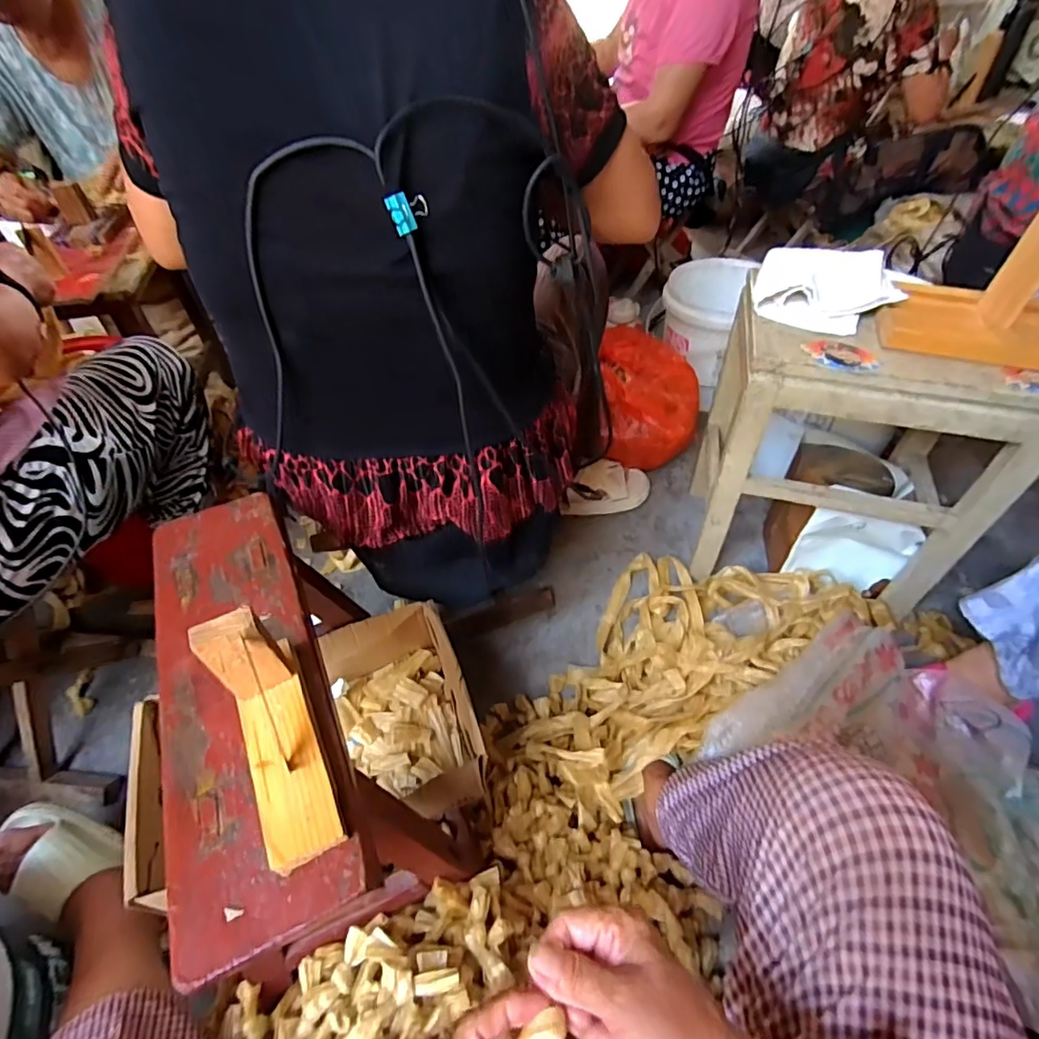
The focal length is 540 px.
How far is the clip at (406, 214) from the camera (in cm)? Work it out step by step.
Opposite edges: (392, 192), (411, 235)
Actual size ≈ 3.5 cm
Apparent size = √((411 - 392)² + (235 - 192)²) = 47 px
Distance from the camera = focal length × actual size / apparent size = 540 × 3.5 / 47 = 40.2 cm
